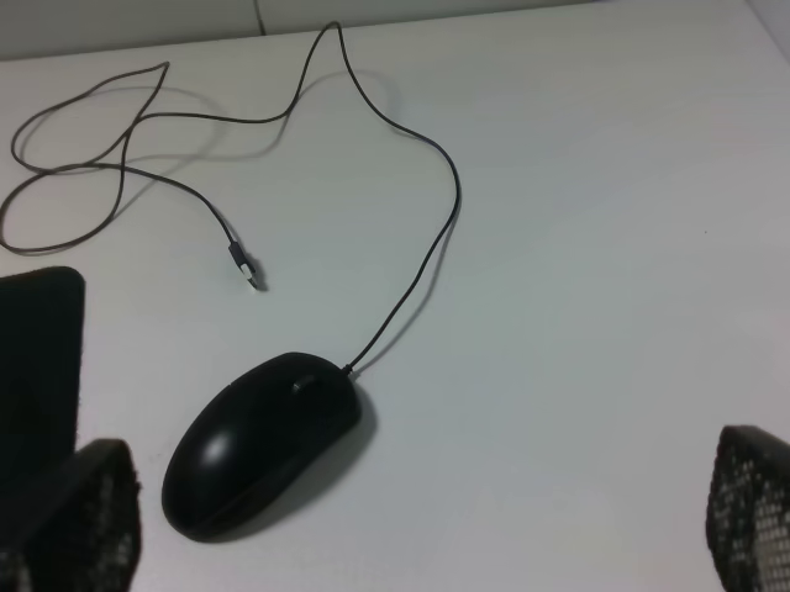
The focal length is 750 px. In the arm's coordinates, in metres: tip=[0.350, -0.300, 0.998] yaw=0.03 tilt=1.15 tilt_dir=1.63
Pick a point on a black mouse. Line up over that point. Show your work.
Black mouse: at (267, 426)
Going straight down, the gripper lands: below the image
Offset right in the image ≈ -0.074 m
Offset up in the image ≈ 0.148 m
Image right, in the arm's axes = (cos(yaw), sin(yaw)) = (cos(0.03), sin(0.03)) = (1.000, 0.030)
Image up, in the arm's axes = (-sin(yaw), cos(yaw)) = (-0.030, 1.000)
Move = offset right · image right + offset up · image up = -0.074 · (1.000, 0.030) + 0.148 · (-0.030, 1.000) = (-0.078, 0.146) m
Target = tip + move = (0.350, -0.300) + (-0.078, 0.146) = (0.272, -0.154) m
Length of the move = √((-0.078)² + 0.146²) = 0.166 m
Lined up to begin with (within 0.02 m)? 0.166 ≥ 0.02, so no
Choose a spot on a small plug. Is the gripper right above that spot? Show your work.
Small plug: at (237, 252)
Going straight down, the gripper lands: below the image
Offset right in the image ≈ -0.108 m
Offset up in the image ≈ 0.288 m
Image right, in the arm's axes = (cos(yaw), sin(yaw)) = (cos(0.03), sin(0.03)) = (1.000, 0.030)
Image up, in the arm's axes = (-sin(yaw), cos(yaw)) = (-0.030, 1.000)
Move = offset right · image right + offset up · image up = -0.108 · (1.000, 0.030) + 0.288 · (-0.030, 1.000) = (-0.117, 0.285) m
Target = tip + move = (0.350, -0.300) + (-0.117, 0.285) = (0.233, -0.015) m
Length of the move = √((-0.117)² + 0.285²) = 0.308 m
Lined up (within 0.02 m)? 0.308 ≥ 0.02, so no
